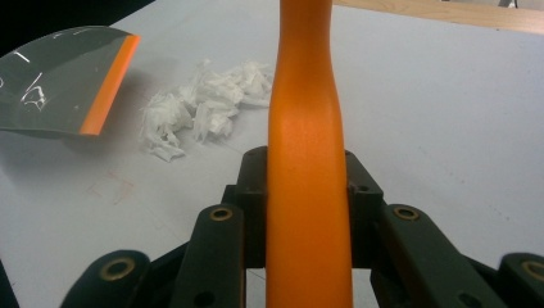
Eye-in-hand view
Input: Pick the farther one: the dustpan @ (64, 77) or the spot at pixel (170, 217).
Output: the dustpan @ (64, 77)
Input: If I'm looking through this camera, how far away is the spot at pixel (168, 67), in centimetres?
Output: approximately 39.7 centimetres
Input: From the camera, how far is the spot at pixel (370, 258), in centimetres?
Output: approximately 7.8 centimetres
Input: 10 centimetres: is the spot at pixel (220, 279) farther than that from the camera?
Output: no
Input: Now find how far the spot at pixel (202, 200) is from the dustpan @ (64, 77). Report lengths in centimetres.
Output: approximately 25.0 centimetres
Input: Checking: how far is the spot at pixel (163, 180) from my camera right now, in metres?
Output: approximately 0.262 metres
